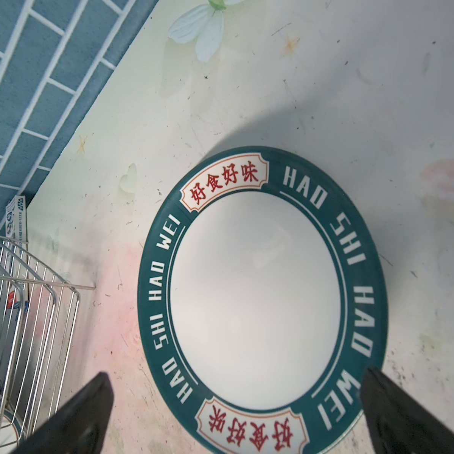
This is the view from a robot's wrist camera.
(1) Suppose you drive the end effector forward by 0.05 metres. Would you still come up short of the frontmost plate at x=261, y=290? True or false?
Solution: true
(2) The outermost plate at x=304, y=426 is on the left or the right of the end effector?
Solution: right
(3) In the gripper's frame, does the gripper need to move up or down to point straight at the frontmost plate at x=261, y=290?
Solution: down
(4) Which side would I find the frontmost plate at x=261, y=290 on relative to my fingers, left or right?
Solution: right
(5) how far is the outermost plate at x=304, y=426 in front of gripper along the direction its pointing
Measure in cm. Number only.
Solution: 1.7
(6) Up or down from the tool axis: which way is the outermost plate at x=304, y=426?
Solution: down
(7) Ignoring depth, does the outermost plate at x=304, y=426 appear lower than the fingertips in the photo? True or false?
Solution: true
